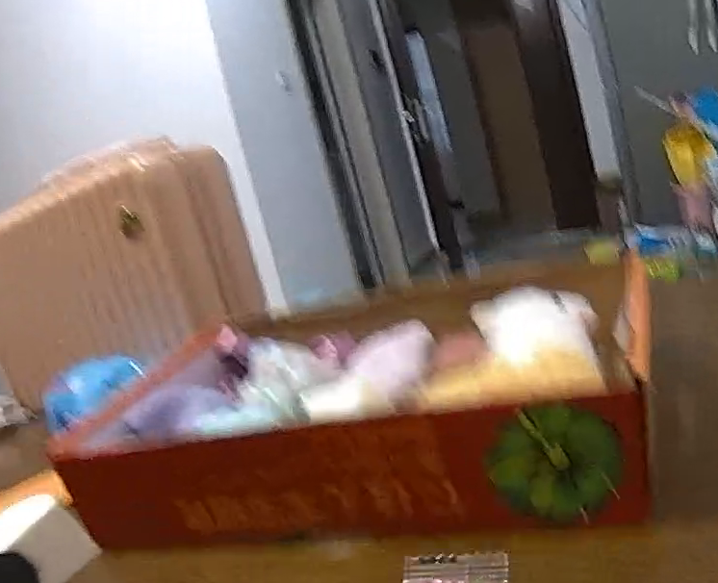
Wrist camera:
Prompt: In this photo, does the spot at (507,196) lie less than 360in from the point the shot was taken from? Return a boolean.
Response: True

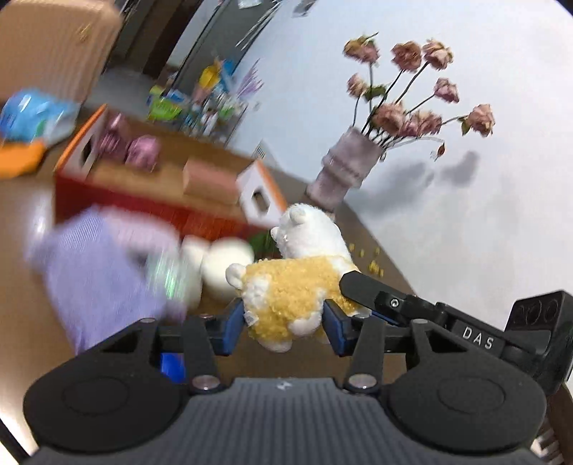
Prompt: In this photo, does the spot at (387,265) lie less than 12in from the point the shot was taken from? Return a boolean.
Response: False

